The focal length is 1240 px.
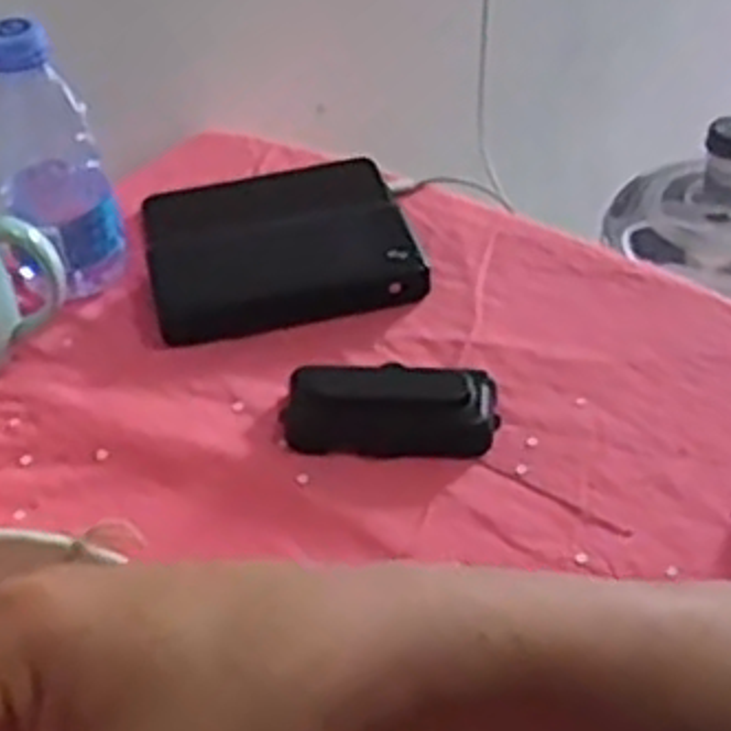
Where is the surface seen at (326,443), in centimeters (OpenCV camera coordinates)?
(-1.9, 3.9, 63.9)

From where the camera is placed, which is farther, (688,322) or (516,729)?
(688,322)

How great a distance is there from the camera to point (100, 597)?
306 millimetres

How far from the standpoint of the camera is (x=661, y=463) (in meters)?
0.619

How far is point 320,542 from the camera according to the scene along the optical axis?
1.969 feet

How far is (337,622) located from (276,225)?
18.80 inches

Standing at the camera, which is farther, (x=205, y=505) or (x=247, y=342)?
(x=247, y=342)

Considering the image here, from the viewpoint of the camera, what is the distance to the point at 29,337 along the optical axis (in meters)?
0.707

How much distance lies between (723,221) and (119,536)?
118.4 cm

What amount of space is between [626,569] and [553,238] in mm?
249

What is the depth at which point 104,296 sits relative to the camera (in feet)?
2.424

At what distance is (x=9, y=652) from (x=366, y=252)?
0.470 meters

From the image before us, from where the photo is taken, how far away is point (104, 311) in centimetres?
72.7

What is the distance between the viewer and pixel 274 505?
611mm

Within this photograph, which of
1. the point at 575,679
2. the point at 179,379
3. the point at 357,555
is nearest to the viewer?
the point at 575,679

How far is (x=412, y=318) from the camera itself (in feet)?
2.335

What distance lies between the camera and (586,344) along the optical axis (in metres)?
0.693

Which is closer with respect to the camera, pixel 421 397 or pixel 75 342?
pixel 421 397

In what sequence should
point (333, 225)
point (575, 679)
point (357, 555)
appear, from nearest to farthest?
point (575, 679) → point (357, 555) → point (333, 225)

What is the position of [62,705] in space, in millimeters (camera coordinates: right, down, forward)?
(-68, 77, 295)

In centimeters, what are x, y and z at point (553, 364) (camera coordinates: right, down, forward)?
(10.4, -0.1, 68.3)

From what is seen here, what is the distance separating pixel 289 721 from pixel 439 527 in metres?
0.303

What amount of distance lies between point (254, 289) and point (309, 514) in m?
0.165
